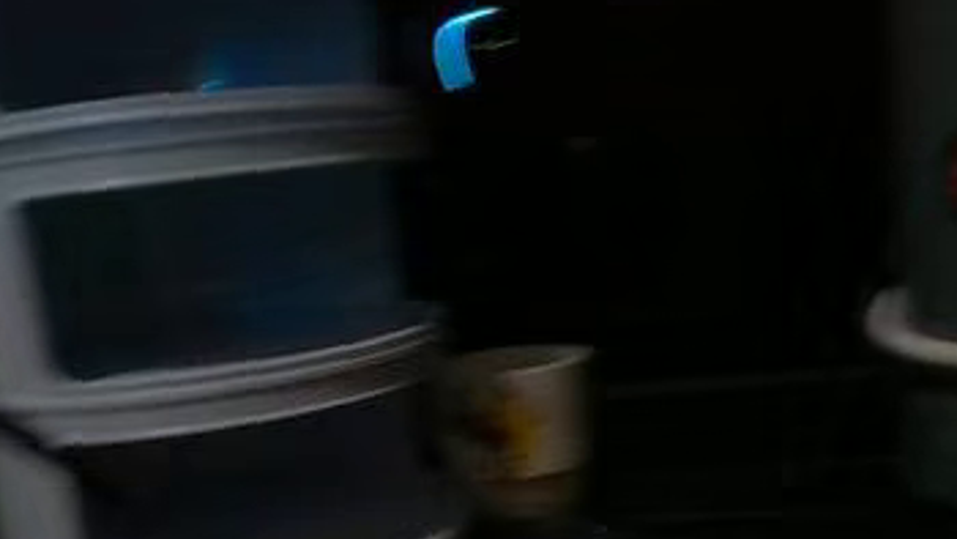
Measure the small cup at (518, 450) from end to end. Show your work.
Physical size ≈ 9.4 cm
Endpoints: (518, 348), (518, 518)
Size in the image = 518 - 348 = 170 px
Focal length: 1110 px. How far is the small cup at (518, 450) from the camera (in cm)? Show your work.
Distance from the camera = focal length × physical size / size in the image = 1110 × 9.4 / 170 = 61.4 cm
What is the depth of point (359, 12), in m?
0.584
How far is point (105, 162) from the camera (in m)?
0.439
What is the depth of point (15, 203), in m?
0.447
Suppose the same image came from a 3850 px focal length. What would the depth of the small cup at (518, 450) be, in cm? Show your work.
Distance from the camera = focal length × physical size / size in the image = 3850 × 9.4 / 170 = 212.9 cm
